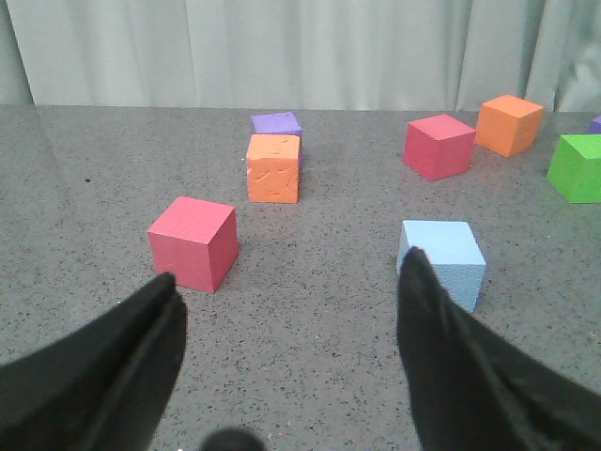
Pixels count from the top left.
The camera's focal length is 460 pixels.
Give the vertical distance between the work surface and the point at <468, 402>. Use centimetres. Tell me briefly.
Its height is 23.8cm.
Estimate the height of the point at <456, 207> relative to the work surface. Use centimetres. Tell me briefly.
It's 0.0cm up.
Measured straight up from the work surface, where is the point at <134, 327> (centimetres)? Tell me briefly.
It's 24.6cm up.
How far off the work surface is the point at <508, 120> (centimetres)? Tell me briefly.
Its height is 5.1cm.
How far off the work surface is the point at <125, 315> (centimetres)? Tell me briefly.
Its height is 24.7cm.
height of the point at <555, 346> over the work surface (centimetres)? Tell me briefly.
It's 0.0cm up.
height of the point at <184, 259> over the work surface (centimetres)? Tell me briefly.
Its height is 3.7cm.
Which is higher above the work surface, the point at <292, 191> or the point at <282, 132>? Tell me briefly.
The point at <282, 132> is higher.
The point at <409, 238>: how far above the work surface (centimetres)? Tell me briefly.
It's 5.8cm up.
